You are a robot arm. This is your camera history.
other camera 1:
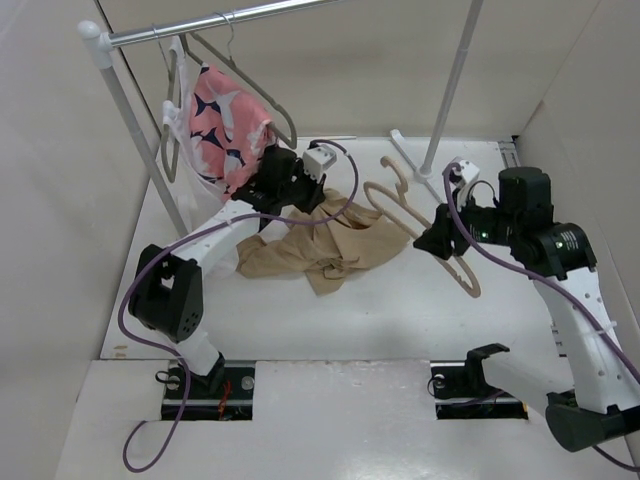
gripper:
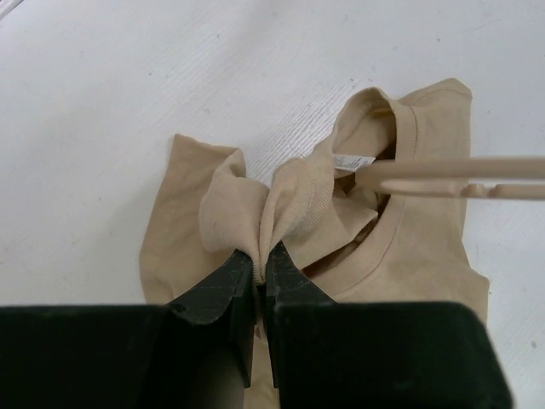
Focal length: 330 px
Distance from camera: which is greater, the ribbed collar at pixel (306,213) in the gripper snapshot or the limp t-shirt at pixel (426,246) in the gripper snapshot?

the limp t-shirt

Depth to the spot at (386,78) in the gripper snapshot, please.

approximately 33.0 cm

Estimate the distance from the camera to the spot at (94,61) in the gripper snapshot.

approximately 32.2 cm

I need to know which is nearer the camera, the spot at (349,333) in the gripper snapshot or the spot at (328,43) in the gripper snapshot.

the spot at (349,333) in the gripper snapshot

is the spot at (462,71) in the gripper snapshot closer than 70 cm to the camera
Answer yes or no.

yes

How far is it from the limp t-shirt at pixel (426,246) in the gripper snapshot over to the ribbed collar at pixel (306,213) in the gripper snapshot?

approximately 15.1 cm

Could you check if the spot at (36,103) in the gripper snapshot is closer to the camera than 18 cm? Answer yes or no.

no

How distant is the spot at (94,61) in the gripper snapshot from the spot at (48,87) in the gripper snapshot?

approximately 4.9 cm

